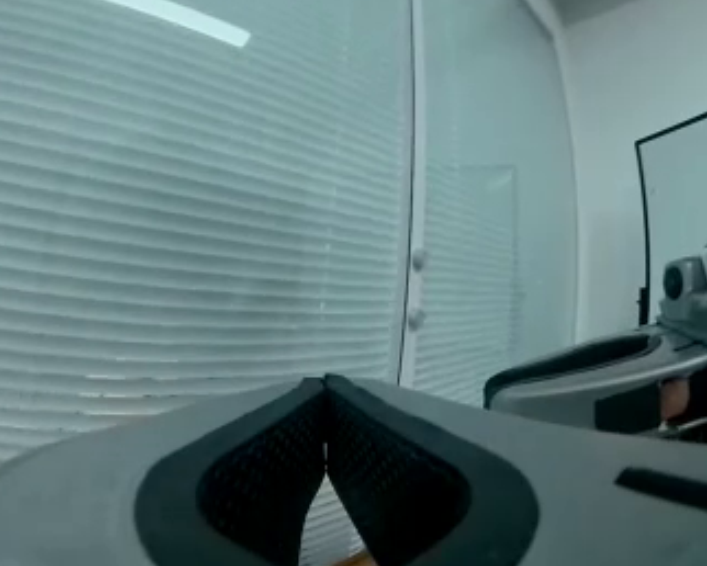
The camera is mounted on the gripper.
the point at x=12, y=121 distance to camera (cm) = 20.9
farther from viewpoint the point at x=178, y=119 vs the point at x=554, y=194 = point at x=554, y=194
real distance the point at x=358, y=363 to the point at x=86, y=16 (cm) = 63.1
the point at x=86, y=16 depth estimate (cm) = 22.9
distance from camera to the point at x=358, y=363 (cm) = 56.1
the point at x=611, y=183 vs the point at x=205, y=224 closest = point at x=205, y=224
